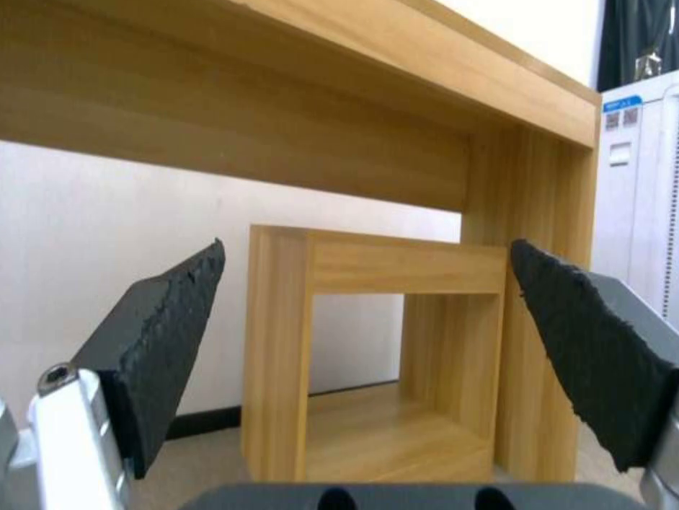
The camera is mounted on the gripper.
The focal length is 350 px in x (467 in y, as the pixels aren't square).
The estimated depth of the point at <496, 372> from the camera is 91.3 centimetres.
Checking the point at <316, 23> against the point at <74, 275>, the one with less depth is the point at <316, 23>.
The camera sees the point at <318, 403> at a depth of 102.8 centimetres.
